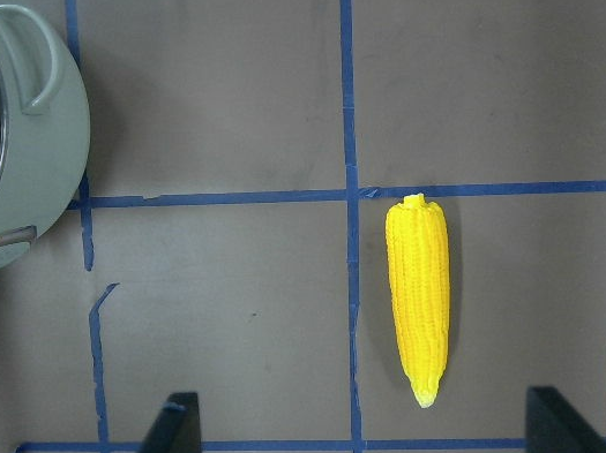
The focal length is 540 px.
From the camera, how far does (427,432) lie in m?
0.49

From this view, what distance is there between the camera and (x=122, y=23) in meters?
0.46

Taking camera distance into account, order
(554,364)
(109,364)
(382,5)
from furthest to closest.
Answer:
(109,364), (554,364), (382,5)

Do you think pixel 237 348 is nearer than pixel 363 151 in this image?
No

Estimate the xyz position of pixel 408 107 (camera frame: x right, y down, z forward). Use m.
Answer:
(0.089, -0.101, 0.449)

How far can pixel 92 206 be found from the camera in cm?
48.2

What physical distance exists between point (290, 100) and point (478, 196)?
7.12 inches

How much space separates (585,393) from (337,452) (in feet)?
0.75

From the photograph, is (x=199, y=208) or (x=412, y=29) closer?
(x=412, y=29)

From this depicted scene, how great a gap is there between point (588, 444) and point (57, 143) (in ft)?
1.26

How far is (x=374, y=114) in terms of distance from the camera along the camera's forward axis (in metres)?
0.45

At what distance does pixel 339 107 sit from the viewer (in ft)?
1.49

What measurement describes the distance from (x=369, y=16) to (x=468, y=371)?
0.32 m

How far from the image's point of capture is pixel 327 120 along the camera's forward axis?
455 mm

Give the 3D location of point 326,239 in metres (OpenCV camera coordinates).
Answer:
(0.020, 0.011, 0.471)

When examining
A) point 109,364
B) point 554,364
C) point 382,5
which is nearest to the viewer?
point 382,5

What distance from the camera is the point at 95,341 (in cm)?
50.0

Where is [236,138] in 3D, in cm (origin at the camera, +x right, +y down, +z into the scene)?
(-5.8, -7.6, 46.4)

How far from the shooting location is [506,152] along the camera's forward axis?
0.45 metres

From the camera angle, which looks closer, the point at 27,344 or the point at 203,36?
the point at 203,36

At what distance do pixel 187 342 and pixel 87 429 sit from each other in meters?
0.13

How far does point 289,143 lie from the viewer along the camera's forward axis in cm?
46.1

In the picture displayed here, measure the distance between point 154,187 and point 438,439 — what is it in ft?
1.12
